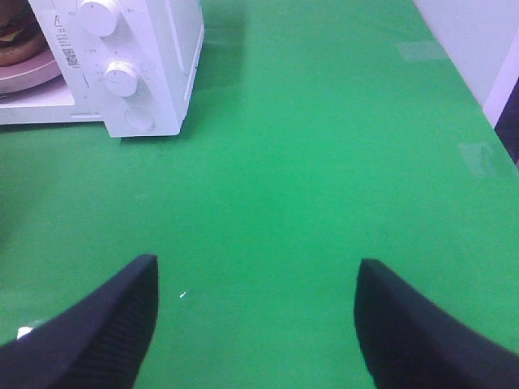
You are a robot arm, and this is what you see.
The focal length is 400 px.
### How far left or right of the fingertips is the microwave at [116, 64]? I need it in centimeters. Tell me briefly.
My estimate is 14.8 centimetres left.

### how much the gripper must go left-right, up-down and front-back for touching the round button at [98, 15]? I need it in centimeters. Tell me briefly.
Looks like 14.8 centimetres left, 7.9 centimetres up and 32.5 centimetres forward.

### Up or down, going by the wrist camera, to point the end effector at the microwave? Tell me briefly.
Up, as the camera sees it.

### if the hand moves 80 centimetres straight ahead, does it still fall short of the microwave
Write 1 for yes and 0 for no.
0

